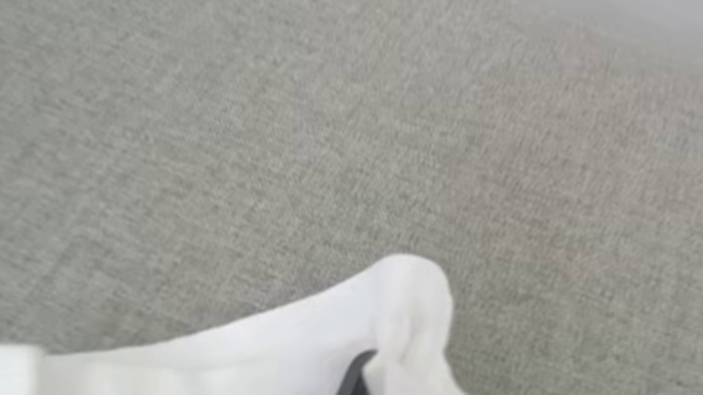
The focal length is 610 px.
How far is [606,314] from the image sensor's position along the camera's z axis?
4.46 inches

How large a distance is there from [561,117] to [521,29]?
0.030 metres

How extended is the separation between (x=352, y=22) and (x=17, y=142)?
0.283 feet

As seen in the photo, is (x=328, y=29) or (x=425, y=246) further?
(x=328, y=29)

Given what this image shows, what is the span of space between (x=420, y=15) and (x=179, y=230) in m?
0.082

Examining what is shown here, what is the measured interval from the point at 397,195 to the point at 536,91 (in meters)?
0.043

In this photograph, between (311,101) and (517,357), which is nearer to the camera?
(517,357)

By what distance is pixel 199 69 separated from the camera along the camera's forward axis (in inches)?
6.49

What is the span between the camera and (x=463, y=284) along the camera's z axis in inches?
4.76

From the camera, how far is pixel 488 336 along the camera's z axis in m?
0.114

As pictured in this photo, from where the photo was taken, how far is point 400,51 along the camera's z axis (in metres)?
0.160

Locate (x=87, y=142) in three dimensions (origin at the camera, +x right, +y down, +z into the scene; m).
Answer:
(-0.062, -0.012, 0.155)

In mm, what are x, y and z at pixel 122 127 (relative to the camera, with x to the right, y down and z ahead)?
(-54, -16, 157)

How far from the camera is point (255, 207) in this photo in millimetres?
138

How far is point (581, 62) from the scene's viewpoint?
5.95 inches

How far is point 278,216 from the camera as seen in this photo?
5.37 inches

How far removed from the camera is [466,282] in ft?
0.398

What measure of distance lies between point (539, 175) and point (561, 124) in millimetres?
15

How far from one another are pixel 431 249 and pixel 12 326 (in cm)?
8.7

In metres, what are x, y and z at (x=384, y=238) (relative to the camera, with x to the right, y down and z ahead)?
(0.007, 0.009, 0.129)
